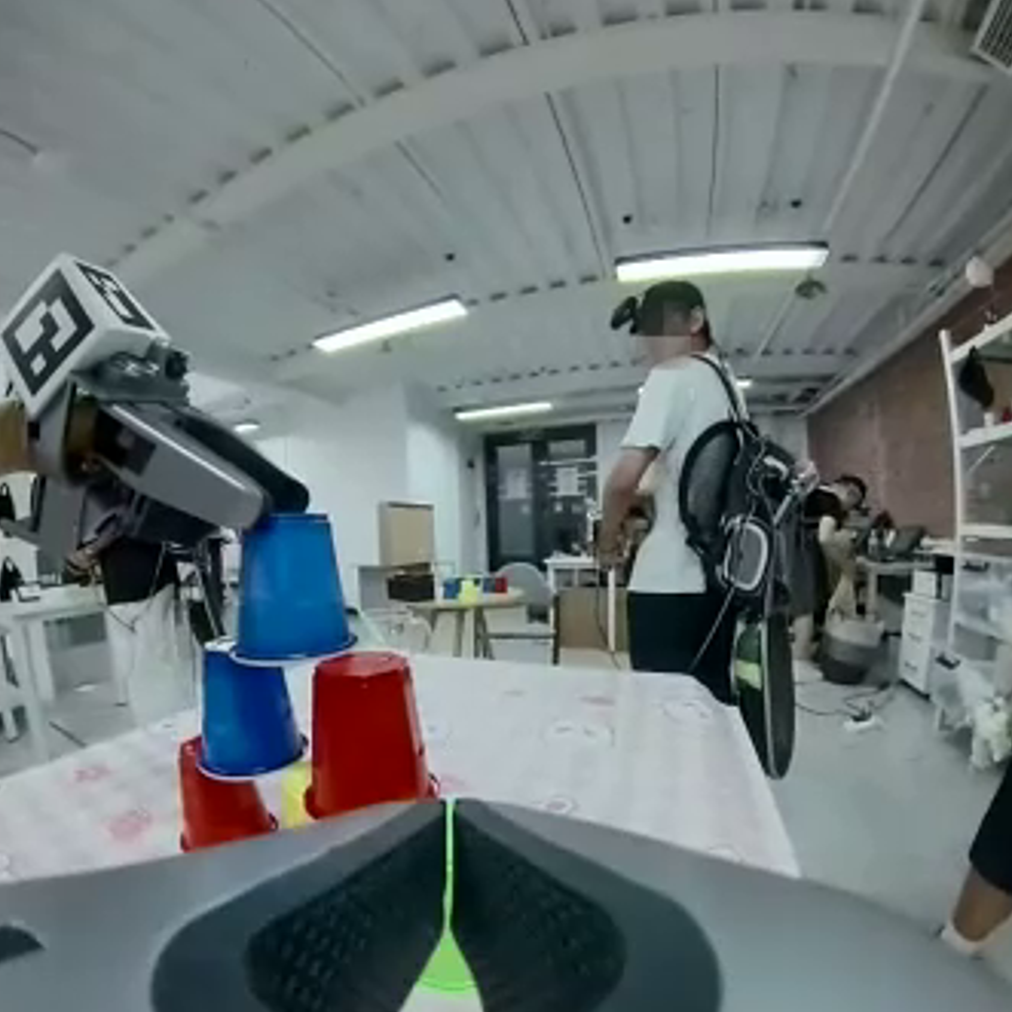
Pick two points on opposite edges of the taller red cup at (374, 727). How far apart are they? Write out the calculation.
Physical span ≈ 5.4 cm
Opposite edges: (312, 740), (417, 719)
Span in pixels = √((417 − 312)² + (740 − 719)²) = 107 px
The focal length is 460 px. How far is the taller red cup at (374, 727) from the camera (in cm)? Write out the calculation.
Distance = focal length × physical span ÷ span in pixels = 460 × 5.4 ÷ 107 = 23.2 cm
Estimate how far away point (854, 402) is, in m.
3.714
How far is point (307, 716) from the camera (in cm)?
54.3
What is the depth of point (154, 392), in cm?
23.8
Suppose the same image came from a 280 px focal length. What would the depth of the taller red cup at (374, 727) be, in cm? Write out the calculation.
Distance = focal length × physical span ÷ span in pixels = 280 × 5.4 ÷ 107 = 14.1 cm
